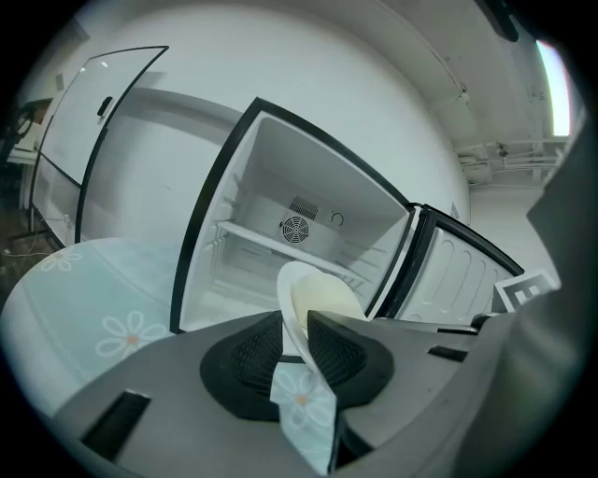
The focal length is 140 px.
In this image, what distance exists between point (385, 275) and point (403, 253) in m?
0.068

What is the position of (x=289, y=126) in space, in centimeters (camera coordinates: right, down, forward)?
(-1.6, -18.0, 18.9)

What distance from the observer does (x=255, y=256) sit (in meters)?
0.417

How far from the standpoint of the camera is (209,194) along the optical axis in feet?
0.589

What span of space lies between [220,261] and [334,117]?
920 millimetres

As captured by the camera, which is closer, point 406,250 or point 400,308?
point 400,308

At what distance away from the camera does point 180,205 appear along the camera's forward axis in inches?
25.35

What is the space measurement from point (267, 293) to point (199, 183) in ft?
2.294

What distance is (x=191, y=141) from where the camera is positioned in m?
0.598

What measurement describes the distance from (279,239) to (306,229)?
3.47 inches

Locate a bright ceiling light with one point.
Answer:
[560,85]

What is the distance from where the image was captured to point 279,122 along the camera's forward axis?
186 mm

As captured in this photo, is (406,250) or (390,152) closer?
(406,250)

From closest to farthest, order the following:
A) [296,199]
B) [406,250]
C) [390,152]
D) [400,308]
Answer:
[400,308], [406,250], [296,199], [390,152]

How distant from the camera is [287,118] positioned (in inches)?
7.29

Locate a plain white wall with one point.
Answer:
(327, 104)

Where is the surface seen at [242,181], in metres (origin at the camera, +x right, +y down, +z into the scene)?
(-0.116, -0.118, 0.264)

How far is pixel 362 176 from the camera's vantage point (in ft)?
0.799

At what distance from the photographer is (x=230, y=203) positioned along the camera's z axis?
252mm
